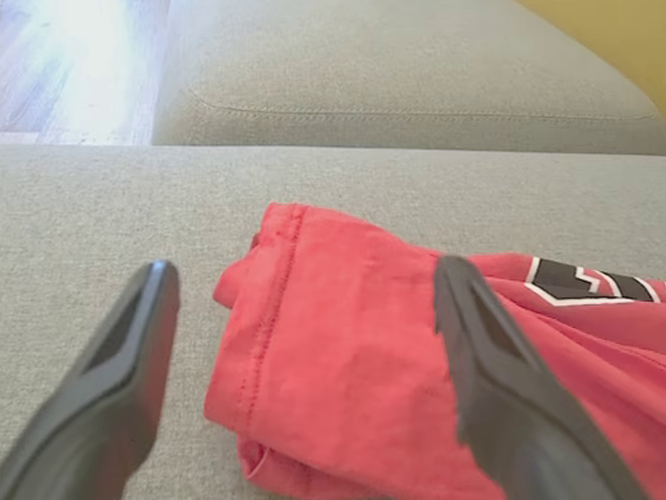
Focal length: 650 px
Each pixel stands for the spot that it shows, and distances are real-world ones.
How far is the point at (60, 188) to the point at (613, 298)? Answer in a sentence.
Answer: As the crow flies, the point at (60, 188) to the point at (613, 298) is 12.5 in.
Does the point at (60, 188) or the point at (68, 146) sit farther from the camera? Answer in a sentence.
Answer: Of the point at (60, 188) and the point at (68, 146), the more distant from the viewpoint is the point at (68, 146).
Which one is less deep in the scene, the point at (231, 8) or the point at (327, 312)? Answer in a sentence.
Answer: Between the point at (327, 312) and the point at (231, 8), the nearer to the camera turns out to be the point at (327, 312).
